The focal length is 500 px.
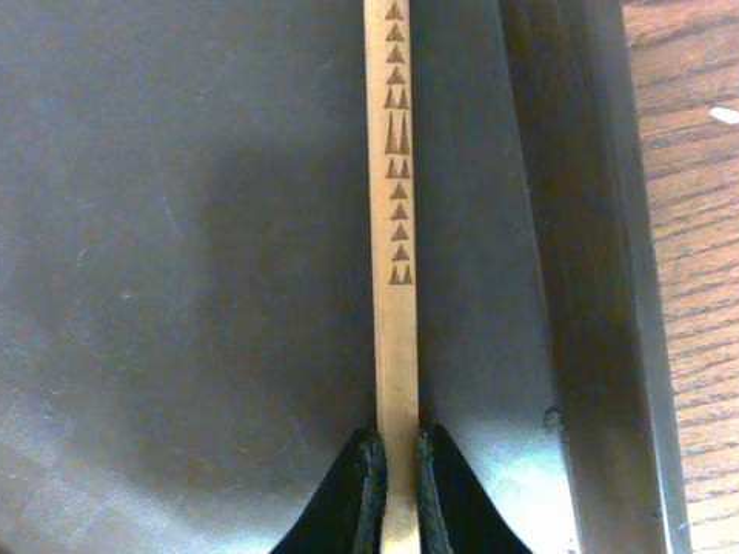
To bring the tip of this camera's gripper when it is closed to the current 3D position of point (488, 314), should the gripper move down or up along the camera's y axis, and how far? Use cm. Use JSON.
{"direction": "up", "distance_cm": 2.7}

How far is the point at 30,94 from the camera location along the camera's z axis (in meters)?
0.093

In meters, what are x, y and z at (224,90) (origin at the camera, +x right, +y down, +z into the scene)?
(-0.026, -0.034, 0.091)

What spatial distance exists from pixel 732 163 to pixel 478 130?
1.93 inches

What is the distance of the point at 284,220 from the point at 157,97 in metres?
0.032

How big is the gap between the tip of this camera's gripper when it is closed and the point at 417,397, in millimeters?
13

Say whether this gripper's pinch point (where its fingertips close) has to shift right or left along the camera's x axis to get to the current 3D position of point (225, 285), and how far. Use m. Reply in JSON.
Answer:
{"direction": "left", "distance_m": 0.030}

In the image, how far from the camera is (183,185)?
0.094 metres

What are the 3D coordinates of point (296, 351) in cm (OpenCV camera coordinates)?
(-1.4, 1.4, 9.6)

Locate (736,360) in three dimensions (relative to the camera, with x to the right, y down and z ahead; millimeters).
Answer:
(73, 17, 95)

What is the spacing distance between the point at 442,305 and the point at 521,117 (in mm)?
37

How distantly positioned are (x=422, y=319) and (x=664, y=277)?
0.047 meters

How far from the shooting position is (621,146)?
0.090 m

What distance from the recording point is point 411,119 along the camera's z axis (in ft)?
0.289

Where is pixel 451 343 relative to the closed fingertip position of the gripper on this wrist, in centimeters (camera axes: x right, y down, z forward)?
(1.3, -2.1, 0.0)

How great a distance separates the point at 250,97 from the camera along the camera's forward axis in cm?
9.1

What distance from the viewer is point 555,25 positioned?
8.8 cm

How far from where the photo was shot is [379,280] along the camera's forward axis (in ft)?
0.296

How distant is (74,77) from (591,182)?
0.096 metres

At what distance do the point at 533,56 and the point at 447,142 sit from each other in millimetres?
22

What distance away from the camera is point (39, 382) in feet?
0.325

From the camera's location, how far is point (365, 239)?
0.094 metres
